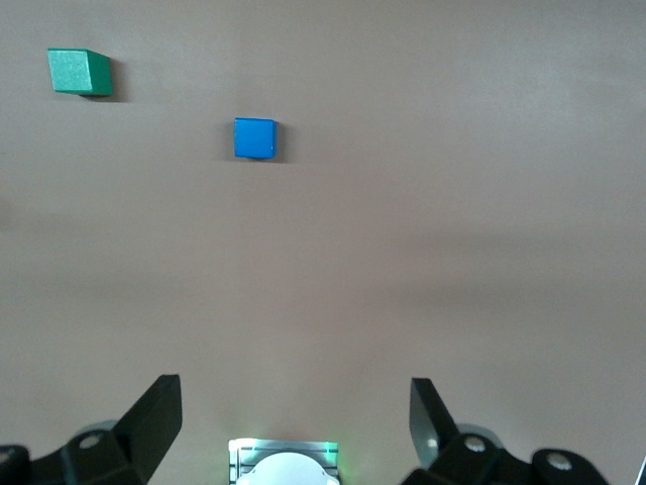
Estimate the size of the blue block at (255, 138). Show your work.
Actual size ≈ 5.3 cm
Edge pixels: (234, 138), (276, 138)
Size in pixels = 276 − 234 = 42 px
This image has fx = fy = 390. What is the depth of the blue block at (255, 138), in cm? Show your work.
Distance from the camera = focal length × actual size ÷ size in pixels = 390 × 5.3 ÷ 42 = 49.2 cm
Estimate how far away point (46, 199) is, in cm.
57.1
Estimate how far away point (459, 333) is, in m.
0.644
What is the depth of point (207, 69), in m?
0.531
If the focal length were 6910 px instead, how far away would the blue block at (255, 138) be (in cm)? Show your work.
Distance from the camera = focal length × actual size ÷ size in pixels = 6910 × 5.3 ÷ 42 = 872.0 cm
